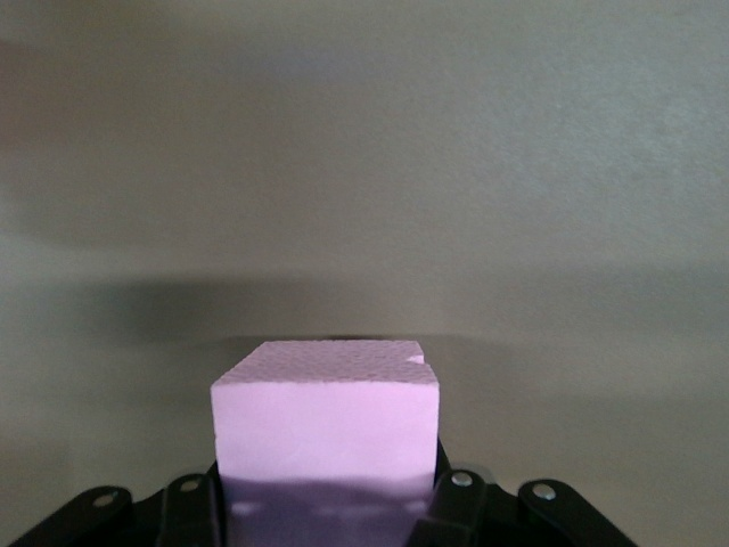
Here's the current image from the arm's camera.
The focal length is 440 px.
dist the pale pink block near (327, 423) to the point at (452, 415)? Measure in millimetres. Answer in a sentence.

It's about 121 mm.

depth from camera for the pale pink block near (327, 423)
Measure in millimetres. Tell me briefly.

About 107 mm from the camera.

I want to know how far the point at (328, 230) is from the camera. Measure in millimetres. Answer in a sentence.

It's roughly 206 mm from the lens.

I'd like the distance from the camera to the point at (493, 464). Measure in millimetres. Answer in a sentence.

It's roughly 214 mm from the lens.

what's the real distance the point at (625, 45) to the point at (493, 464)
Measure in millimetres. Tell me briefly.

199 mm or so.

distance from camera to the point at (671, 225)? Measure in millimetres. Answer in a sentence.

It's 194 mm away.

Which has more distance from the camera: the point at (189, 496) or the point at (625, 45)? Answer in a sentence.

That's the point at (625, 45).

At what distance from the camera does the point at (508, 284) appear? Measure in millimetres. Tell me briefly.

About 203 mm.

